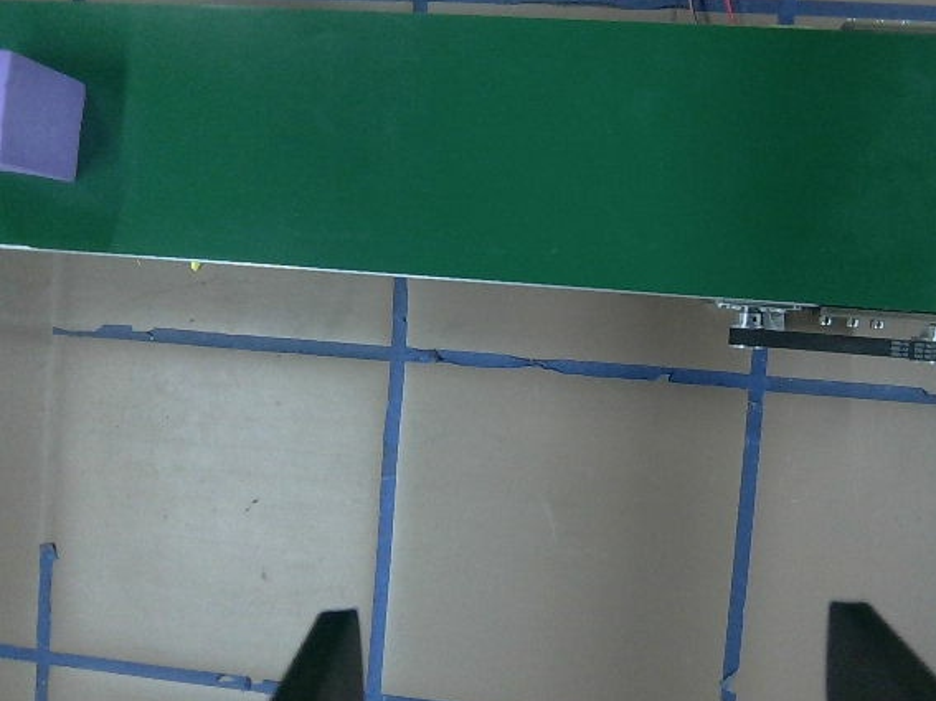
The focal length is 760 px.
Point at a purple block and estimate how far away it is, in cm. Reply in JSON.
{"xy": [42, 101], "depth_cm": 42.9}
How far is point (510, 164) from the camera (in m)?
0.436
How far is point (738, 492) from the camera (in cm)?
50.4
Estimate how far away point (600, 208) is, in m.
0.432
